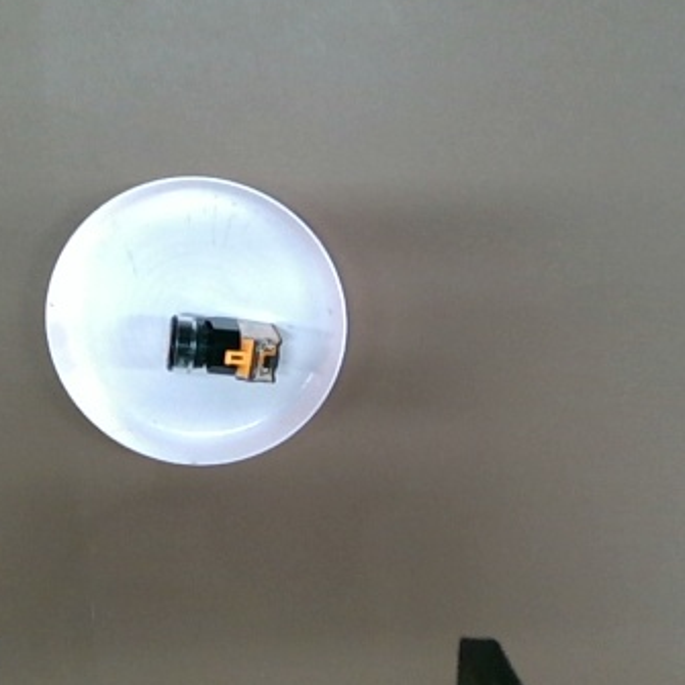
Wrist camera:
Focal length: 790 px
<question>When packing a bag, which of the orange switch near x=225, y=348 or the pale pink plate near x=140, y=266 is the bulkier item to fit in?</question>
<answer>The pale pink plate.</answer>
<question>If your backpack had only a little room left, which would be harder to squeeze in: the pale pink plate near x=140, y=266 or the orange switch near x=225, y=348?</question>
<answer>The pale pink plate.</answer>
